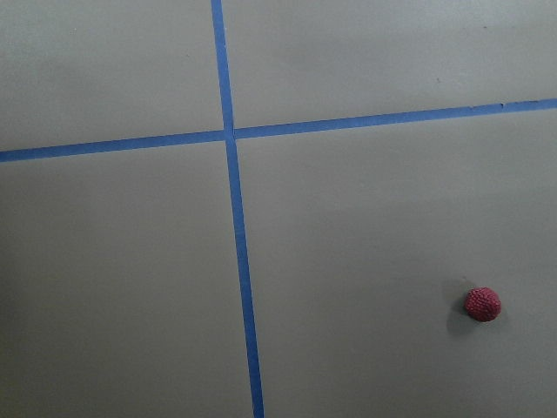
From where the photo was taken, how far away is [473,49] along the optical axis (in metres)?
0.390

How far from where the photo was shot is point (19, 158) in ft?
1.212

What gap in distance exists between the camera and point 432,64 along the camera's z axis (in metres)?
0.388

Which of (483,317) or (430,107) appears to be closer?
(483,317)

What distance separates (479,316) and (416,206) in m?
0.111

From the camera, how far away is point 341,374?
0.372 meters

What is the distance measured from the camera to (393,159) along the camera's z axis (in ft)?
1.254

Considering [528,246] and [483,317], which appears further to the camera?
[528,246]

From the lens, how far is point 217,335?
1.210 feet

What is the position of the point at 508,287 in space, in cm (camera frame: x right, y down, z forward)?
(21.7, 7.2, 38.1)

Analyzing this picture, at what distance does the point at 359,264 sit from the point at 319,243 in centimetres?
4.2

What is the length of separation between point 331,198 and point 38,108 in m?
0.283

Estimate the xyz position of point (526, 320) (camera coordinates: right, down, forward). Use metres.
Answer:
(0.234, 0.102, 0.381)

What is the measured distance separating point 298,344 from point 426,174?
19.9 centimetres

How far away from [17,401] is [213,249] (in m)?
0.221

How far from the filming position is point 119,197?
1.218 ft

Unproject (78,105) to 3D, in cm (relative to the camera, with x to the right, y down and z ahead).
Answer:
(-18.5, -9.8, 37.4)

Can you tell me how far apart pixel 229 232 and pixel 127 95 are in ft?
0.521

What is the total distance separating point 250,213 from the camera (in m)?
0.375

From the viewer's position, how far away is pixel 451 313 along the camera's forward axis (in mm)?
378
